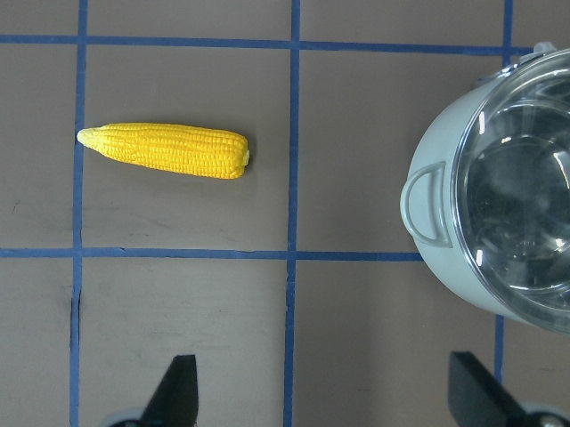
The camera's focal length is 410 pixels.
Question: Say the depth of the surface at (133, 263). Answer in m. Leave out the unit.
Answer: 0.458

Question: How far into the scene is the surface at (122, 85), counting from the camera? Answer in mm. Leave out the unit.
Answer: 458

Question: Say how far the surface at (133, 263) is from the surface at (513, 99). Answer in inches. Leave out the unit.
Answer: 16.4

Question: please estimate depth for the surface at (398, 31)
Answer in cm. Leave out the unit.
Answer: 46.4

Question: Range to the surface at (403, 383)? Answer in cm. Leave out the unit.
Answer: 46.5

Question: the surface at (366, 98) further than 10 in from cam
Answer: yep

